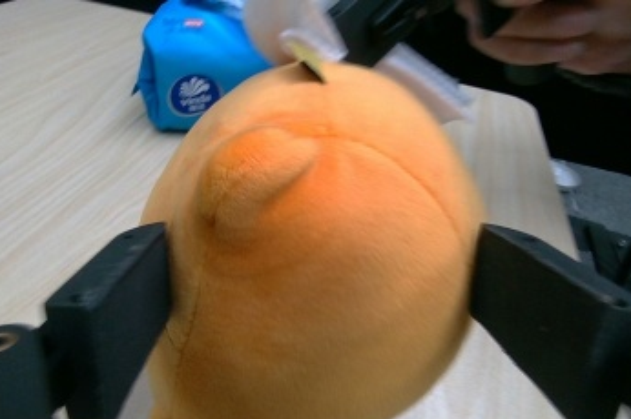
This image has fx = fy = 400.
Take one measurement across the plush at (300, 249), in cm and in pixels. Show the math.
Actual size ≈ 6.9 cm
Endpoints: (172, 249), (473, 249)
Size in pixels = 473 - 172 = 301 px
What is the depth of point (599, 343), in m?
0.063
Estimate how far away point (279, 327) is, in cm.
8.0
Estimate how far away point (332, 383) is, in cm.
8.2
